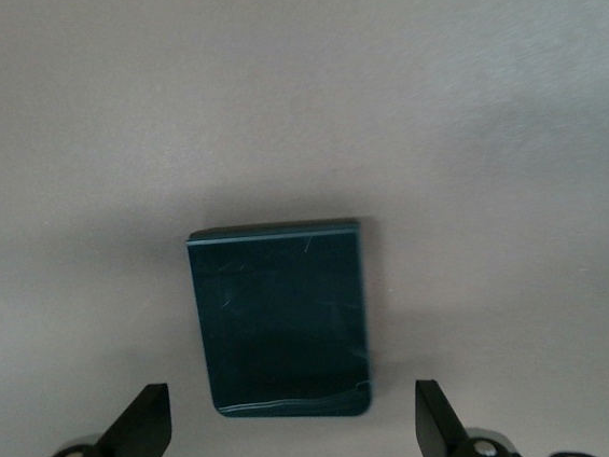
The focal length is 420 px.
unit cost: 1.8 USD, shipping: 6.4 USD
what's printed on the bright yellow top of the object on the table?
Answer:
It's dark teal, not yellow, and no print is visible
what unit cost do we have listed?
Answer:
The listed unit cost is 1.8 USD.
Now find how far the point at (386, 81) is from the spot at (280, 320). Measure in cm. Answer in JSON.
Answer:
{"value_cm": 10.4}
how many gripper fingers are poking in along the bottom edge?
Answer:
Two
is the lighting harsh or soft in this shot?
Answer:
Soft and fairly dim
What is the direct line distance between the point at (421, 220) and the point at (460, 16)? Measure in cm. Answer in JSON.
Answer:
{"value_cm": 7.8}
